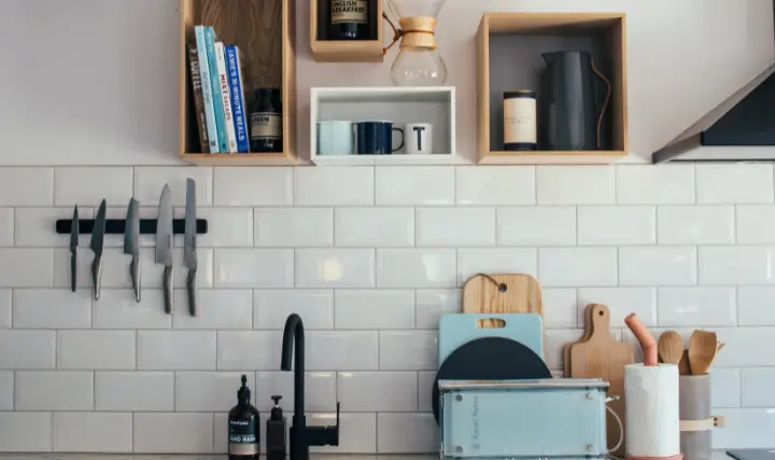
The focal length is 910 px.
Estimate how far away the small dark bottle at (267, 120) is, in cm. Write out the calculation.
Opposite edges: (266, 87), (265, 152)
True span: about 15.3 cm
Span in the image = sqrt((266 - 265)^2 + (152 - 87)^2) = 65 px
Distance from the camera = focal length * true span / span in the image = 910 * 15.3 / 65 = 214.2 cm
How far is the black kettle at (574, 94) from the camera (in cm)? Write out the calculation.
Opposite edges: (574, 51), (574, 150)
True span: about 23.8 cm
Span in the image = 150 - 51 = 99 px
Distance from the camera = focal length * true span / span in the image = 910 * 23.8 / 99 = 218.8 cm
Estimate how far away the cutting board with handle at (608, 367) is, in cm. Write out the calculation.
Opposite edges: (590, 304), (612, 448)
True span: about 36.2 cm
Span in the image = sqrt((612 - 590)^2 + (448 - 304)^2) = 146 px
Distance from the camera = focal length * true span / span in the image = 910 * 36.2 / 146 = 225.6 cm
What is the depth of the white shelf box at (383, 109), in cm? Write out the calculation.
Opposite edges: (309, 126), (455, 125)
True span: about 36.7 cm
Span in the image = sqrt((455 - 309)^2 + (126 - 125)^2) = 146 px
Distance from the camera = focal length * true span / span in the image = 910 * 36.7 / 146 = 228.7 cm
